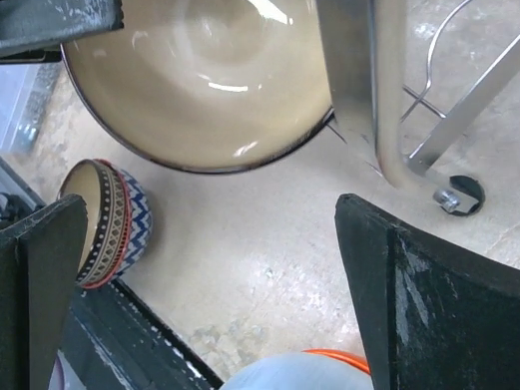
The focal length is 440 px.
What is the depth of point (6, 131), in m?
0.599
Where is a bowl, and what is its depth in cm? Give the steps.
Location: (112, 193)
Edge pixels: (95, 159), (120, 275)
Span in pixels = √((120 − 95)² + (275 − 159)²) = 119 px
True span ≈ 10.3 cm
Distance = focal length × true span ÷ span in pixels = 440 × 10.3 ÷ 119 = 38.1 cm
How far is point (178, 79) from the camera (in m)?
0.211
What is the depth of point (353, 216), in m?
0.132
